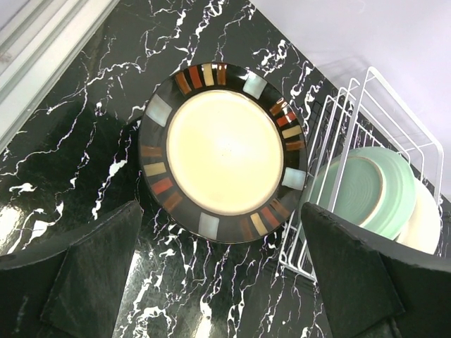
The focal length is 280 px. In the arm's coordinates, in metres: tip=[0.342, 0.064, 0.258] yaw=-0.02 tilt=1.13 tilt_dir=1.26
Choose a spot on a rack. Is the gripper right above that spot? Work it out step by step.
Rack: at (354, 119)
Where the gripper would land: (125, 214)
Offset right in the image ≈ 0.336 m
Offset up in the image ≈ 0.166 m
Image right, in the arm's axes = (cos(yaw), sin(yaw)) = (cos(-0.02), sin(-0.02)) = (1.000, -0.020)
Image up, in the arm's axes = (-sin(yaw), cos(yaw)) = (0.020, 1.000)
Move = offset right × image right + offset up × image up = 0.336 × (1.000, -0.020) + 0.166 × (0.020, 1.000) = (0.339, 0.159) m
Target = tip + move = (0.342, 0.064) + (0.339, 0.159) = (0.681, 0.223) m
Distance to move = √(0.339² + 0.159²) = 0.374 m
Lined up (within 0.02 m)? 0.374 ≥ 0.02, so no
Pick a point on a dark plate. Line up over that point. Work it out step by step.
Dark plate: at (248, 227)
Where the gripper would land: (125, 214)
Offset right in the image ≈ 0.121 m
Offset up in the image ≈ -0.013 m
Image right, in the arm's axes = (cos(yaw), sin(yaw)) = (cos(-0.02), sin(-0.02)) = (1.000, -0.020)
Image up, in the arm's axes = (-sin(yaw), cos(yaw)) = (0.020, 1.000)
Move = offset right × image right + offset up × image up = 0.121 × (1.000, -0.020) + (-0.013) × (0.020, 1.000) = (0.121, -0.015) m
Target = tip + move = (0.342, 0.064) + (0.121, -0.015) = (0.463, 0.049) m
Distance to move = √(0.121² + (-0.015)²) = 0.122 m
Already lined up (within 0.02 m)? 0.122 ≥ 0.02, so no
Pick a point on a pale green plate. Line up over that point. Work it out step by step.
Pale green plate: at (376, 198)
Where the gripper would land: (125, 214)
Offset right in the image ≈ 0.292 m
Offset up in the image ≈ 0.026 m
Image right, in the arm's axes = (cos(yaw), sin(yaw)) = (cos(-0.02), sin(-0.02)) = (1.000, -0.020)
Image up, in the arm's axes = (-sin(yaw), cos(yaw)) = (0.020, 1.000)
Move = offset right × image right + offset up × image up = 0.292 × (1.000, -0.020) + 0.026 × (0.020, 1.000) = (0.293, 0.020) m
Target = tip + move = (0.342, 0.064) + (0.293, 0.020) = (0.635, 0.084) m
Distance to move = √(0.293² + 0.020²) = 0.294 m
Already lined up (within 0.02 m)? 0.294 ≥ 0.02, so no
